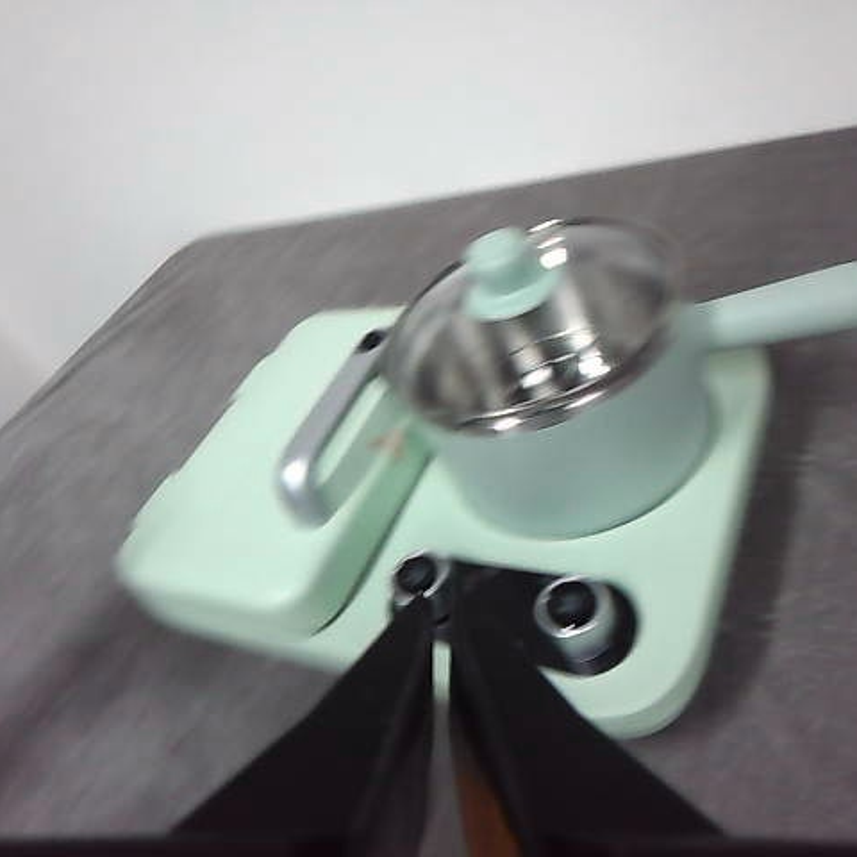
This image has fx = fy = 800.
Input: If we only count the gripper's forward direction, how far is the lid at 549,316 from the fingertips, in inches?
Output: About 11.0 inches, forward only.
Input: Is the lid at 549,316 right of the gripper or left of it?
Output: Hmm, right.
